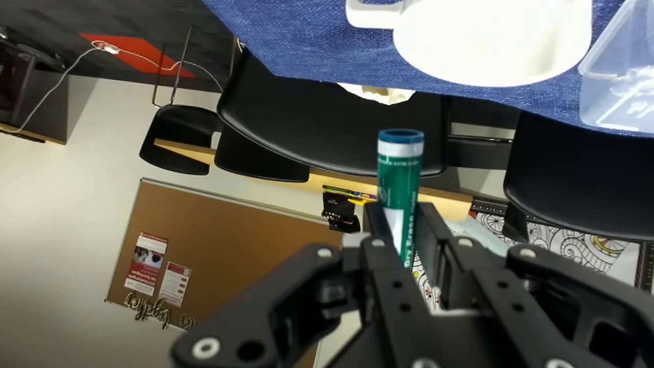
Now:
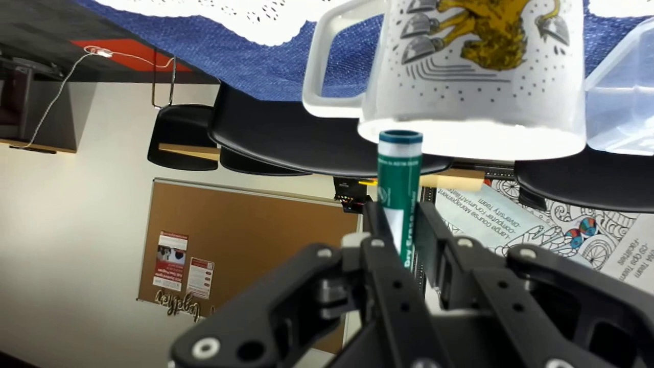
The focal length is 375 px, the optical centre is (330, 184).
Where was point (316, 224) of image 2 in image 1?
[300, 240]
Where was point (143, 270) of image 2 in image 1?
[116, 271]
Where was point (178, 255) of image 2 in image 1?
[154, 258]
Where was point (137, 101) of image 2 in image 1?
[136, 101]
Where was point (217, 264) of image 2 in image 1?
[194, 271]
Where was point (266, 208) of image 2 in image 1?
[252, 219]
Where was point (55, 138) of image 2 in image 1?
[46, 128]
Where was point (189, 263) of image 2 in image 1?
[165, 268]
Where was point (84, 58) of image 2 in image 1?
[89, 52]
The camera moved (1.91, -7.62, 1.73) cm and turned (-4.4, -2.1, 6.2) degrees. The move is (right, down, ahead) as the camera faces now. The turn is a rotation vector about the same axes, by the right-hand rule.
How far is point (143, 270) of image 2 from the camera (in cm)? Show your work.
Match in image 1: (116, 271)
Lens distortion: small
Corrected for the turn = (116, 271) rotated by (4.4, 2.1, -6.2) degrees = (146, 261)
Parallax in y = 261 - 270 = -9 px, too small to triangulate
Depth ≈ 292.6 cm
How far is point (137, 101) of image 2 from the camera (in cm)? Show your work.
Match in image 1: (136, 101)
Lens distortion: small
Corrected for the turn = (136, 101) rotated by (4.4, 2.1, -6.2) degrees = (141, 93)
Parallax in y = 93 - 101 = -8 px, too small to triangulate
Depth ≈ 307.1 cm
